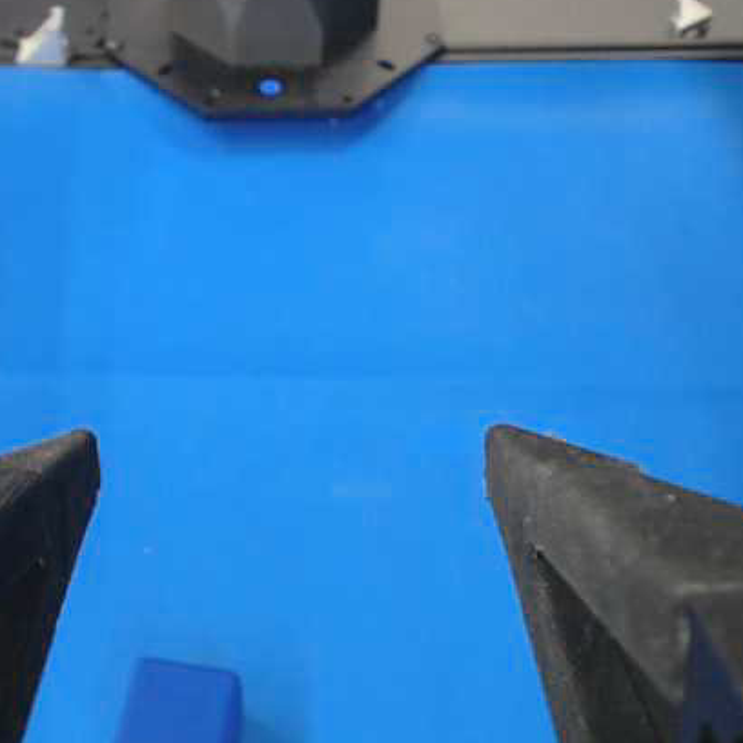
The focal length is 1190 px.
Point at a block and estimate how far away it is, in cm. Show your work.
Pixel: (179, 722)
Edge pixels: (122, 717), (240, 736)
Span in the image = sqrt((240 - 122)**2 + (736 - 717)**2) = 120 px
Actual span ~ 4.5 cm
Distance = focal length * actual span / span in the image = 1190 * 4.5 / 120 = 44.6 cm
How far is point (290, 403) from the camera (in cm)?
54.9
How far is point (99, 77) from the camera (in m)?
0.68
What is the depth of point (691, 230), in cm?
62.3
